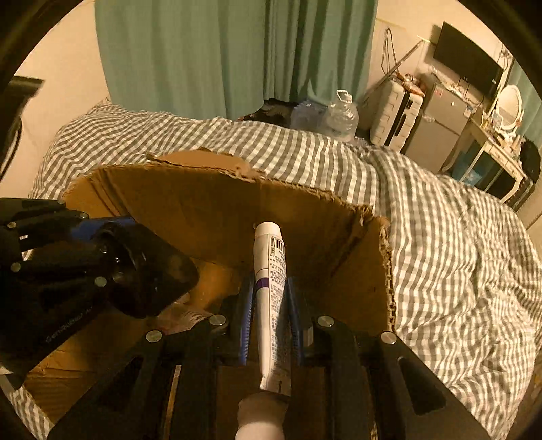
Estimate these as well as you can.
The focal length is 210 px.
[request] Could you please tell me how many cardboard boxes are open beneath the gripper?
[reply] There is one open cardboard box.
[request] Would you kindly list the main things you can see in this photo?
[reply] Gripper, open box, white tube-like object, patterned bedding, curtain, clear jug, monitor, small table, round mirror
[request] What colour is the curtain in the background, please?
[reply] The curtain is a muted green.
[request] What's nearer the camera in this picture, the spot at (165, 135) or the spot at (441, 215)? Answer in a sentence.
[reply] Of the two, the spot at (165, 135) and the spot at (441, 215), the one nearest the camera is the spot at (441, 215).
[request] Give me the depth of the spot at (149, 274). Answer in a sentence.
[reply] From the viewpoint of this photo, the spot at (149, 274) is 9.7 cm away.
